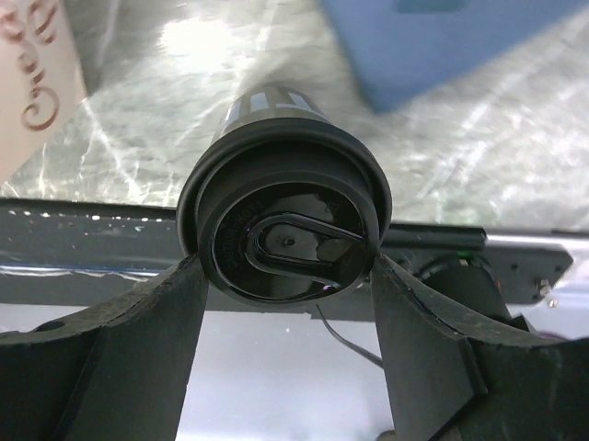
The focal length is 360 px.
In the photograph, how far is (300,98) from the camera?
19.4 cm

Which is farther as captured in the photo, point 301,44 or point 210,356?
point 210,356

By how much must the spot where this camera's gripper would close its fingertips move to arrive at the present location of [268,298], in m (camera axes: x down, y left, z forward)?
(0.015, 0.008, 0.001)

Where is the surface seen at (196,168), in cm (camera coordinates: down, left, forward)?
(-1.8, 3.7, 12.7)

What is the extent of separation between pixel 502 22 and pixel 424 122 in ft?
0.217

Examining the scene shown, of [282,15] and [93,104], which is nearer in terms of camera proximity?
[282,15]

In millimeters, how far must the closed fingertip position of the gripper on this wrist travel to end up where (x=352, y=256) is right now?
27

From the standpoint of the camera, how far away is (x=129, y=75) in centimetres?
21.2

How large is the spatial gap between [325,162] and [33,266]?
0.316 m

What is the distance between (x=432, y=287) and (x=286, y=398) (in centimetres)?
30.2

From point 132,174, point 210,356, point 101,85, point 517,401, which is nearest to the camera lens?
point 517,401

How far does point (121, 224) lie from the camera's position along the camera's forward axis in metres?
0.286

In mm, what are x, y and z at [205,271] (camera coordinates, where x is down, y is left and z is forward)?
(20, 36, 138)

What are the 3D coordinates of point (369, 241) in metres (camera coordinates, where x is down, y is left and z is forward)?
(0.009, -0.026, 0.136)

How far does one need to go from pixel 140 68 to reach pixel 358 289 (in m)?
0.245

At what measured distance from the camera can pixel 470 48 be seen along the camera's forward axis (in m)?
0.196

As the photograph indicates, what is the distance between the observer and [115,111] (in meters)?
0.226

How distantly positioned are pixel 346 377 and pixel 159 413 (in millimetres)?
393

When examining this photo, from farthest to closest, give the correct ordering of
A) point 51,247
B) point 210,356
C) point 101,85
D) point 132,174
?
point 210,356, point 51,247, point 132,174, point 101,85

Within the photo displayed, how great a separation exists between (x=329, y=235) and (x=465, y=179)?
0.172m

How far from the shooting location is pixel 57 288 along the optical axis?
0.331 metres

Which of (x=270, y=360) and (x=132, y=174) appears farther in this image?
(x=270, y=360)

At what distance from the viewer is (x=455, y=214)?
0.285 m

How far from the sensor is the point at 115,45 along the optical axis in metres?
0.201

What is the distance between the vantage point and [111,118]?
9.01 inches

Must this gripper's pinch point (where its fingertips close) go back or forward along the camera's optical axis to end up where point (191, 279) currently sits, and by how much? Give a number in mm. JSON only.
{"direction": "back", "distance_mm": 21}

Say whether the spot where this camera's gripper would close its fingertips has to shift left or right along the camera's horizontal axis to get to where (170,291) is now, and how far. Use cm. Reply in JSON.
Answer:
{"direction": "left", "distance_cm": 3.4}
